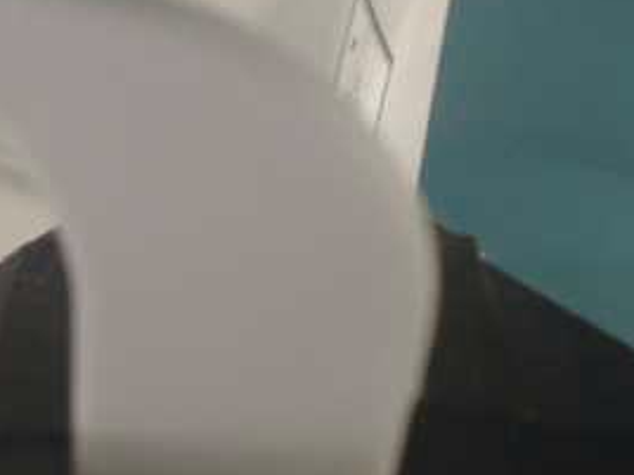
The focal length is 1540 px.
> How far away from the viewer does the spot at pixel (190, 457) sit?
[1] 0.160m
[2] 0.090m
2
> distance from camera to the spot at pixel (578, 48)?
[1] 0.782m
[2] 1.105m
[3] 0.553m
3
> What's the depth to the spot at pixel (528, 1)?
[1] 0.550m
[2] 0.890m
1
